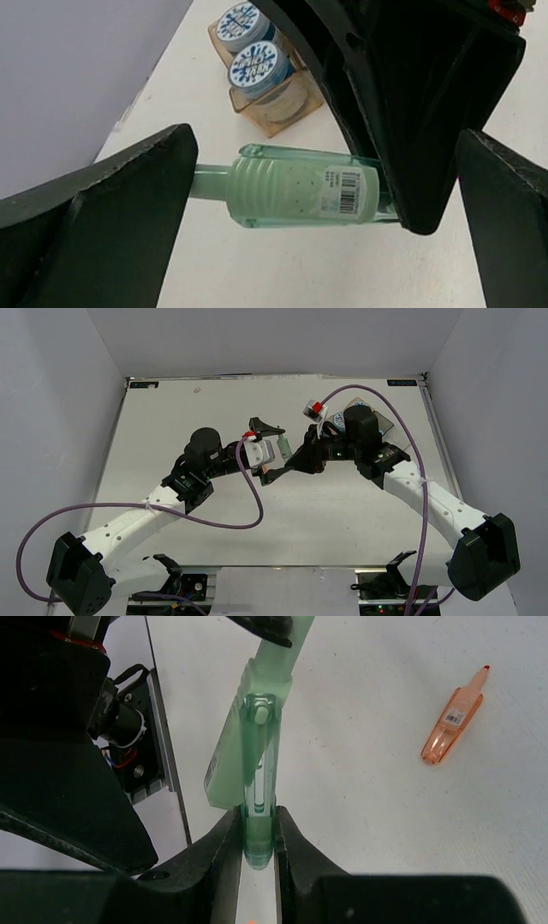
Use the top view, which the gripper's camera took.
| fingertips to the amber tray at (241, 105) | 36 centimetres. |
